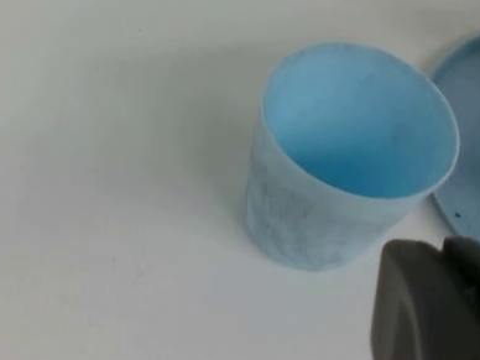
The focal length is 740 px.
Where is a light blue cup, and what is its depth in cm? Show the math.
Pixel: (355, 140)
Opposite edges: (246, 221), (419, 72)
Size in pixels = sqrt((419 - 246)^2 + (221 - 72)^2) = 228 px
Real size ≈ 10.9 cm
Depth = focal length * real size / size in pixels = 740 * 10.9 / 228 = 35.4 cm
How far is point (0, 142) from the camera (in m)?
0.401
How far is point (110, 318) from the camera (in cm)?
34.7
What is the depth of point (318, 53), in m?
0.330
